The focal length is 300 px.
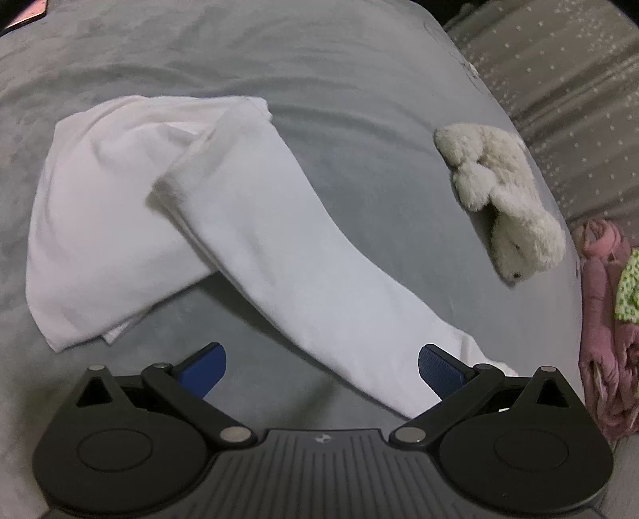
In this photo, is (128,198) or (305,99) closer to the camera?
(128,198)

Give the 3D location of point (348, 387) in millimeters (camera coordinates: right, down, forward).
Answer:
(19, 78, 200)

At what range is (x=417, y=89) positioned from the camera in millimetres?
440

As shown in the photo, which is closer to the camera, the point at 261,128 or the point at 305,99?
the point at 261,128

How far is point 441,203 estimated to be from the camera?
34.0 cm

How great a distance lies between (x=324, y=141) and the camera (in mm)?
254

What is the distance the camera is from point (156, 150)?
5.47 inches

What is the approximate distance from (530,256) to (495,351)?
0.482ft

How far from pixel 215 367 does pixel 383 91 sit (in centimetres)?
40.8

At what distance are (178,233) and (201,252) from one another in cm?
1.6

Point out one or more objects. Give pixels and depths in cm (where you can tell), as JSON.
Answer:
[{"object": "cream plush toy", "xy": [503, 196], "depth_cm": 34.4}, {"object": "patterned grey curtain", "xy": [567, 72]}, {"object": "grey bed", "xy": [320, 72], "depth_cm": 29.1}, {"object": "white long-sleeved shirt", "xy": [112, 224], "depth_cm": 11.7}]

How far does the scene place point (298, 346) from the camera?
0.18 meters

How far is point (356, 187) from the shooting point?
26.0 centimetres

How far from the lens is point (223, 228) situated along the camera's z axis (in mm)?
141

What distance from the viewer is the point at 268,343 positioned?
178 millimetres

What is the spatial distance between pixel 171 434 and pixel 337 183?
0.757ft

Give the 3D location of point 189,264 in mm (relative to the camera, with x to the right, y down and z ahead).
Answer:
(-66, -6, 139)

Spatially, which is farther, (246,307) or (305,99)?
(305,99)
